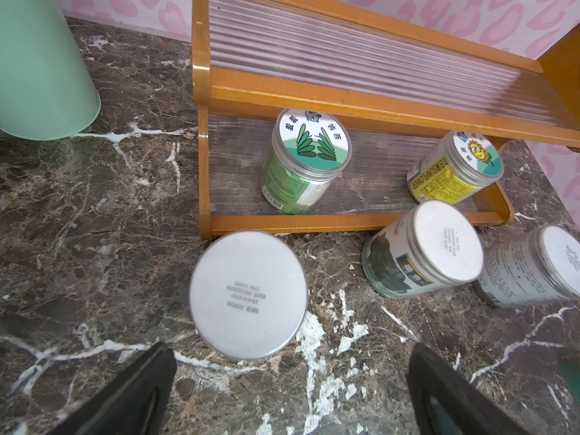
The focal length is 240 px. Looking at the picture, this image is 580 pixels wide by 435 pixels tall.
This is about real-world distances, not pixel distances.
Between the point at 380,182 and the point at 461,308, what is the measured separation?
0.202m

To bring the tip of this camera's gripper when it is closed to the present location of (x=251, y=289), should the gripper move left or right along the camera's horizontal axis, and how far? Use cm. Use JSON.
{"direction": "left", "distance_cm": 2.8}

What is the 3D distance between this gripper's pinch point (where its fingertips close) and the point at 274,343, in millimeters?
74

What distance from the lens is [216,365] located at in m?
0.232

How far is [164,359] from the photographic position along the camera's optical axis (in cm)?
8.4

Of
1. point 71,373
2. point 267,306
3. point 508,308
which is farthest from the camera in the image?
point 508,308

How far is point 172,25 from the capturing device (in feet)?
1.327

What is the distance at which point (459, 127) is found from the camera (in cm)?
22.9

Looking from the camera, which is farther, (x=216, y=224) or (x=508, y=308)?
(x=508, y=308)

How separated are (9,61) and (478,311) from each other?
0.578 metres

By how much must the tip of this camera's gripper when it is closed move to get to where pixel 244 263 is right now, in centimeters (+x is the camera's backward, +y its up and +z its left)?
(-8.4, 1.8, 3.4)

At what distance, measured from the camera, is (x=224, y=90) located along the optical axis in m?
0.160

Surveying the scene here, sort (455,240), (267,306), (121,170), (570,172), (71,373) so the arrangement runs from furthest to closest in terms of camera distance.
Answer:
(570,172), (121,170), (455,240), (71,373), (267,306)

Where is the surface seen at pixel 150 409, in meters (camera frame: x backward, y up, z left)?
(-0.079, -0.058, 0.045)

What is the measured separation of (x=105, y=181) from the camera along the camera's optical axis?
0.888 ft

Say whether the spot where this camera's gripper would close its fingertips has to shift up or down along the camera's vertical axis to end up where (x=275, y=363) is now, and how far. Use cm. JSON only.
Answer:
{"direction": "down", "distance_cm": 8.7}

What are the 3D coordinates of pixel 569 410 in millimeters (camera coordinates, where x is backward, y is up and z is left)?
(-324, -240, -372)

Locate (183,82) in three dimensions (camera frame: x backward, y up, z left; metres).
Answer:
(-0.360, 0.188, 0.158)

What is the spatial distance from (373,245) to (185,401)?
0.246m

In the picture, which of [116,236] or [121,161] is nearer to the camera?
[116,236]

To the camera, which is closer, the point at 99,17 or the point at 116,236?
the point at 116,236

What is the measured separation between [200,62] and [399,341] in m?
0.329

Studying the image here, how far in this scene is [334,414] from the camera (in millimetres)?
243

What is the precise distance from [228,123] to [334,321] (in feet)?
0.915

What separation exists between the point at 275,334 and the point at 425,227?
177 mm

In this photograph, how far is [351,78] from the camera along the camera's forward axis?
8.28 inches

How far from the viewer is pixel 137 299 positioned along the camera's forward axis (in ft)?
0.769
